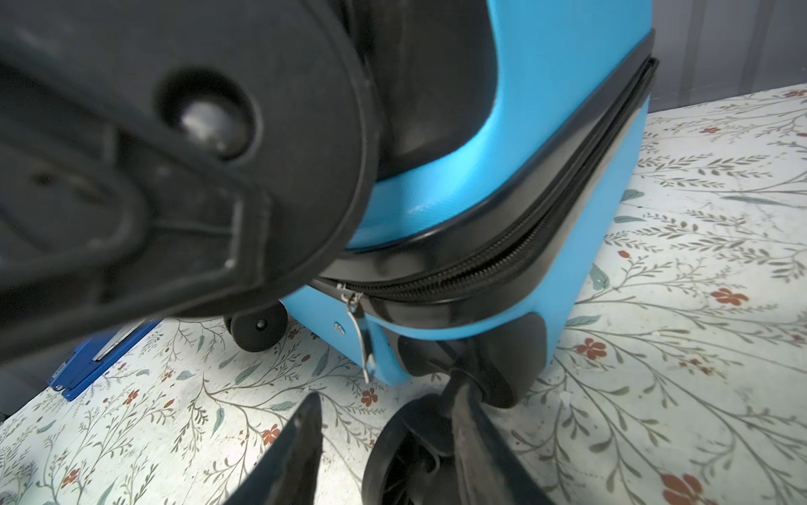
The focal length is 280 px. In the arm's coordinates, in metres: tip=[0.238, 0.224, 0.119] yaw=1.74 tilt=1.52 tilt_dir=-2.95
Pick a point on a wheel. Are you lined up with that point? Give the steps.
Wheel: at (406, 450)
Spot straight below the gripper: (429, 482)
Offset right in the image ≈ -0.009 m
Offset up in the image ≈ 0.013 m
Image right, in the arm's axes = (cos(yaw), sin(yaw)) = (cos(1.74), sin(1.74)) = (-0.168, 0.986)
Image up, in the arm's axes = (-sin(yaw), cos(yaw)) = (-0.986, -0.168)
Move = offset right * image right + offset up * image up = -0.009 * (-0.168, 0.986) + 0.013 * (-0.986, -0.168) = (-0.011, -0.011) m
Goal = tip + move = (0.238, 0.224) + (-0.011, -0.011) = (0.227, 0.213) m
Length of the move = sqrt((-0.011)^2 + (-0.011)^2) = 0.016 m
Lined up (within 0.02 m)? 0.016 < 0.02, so yes
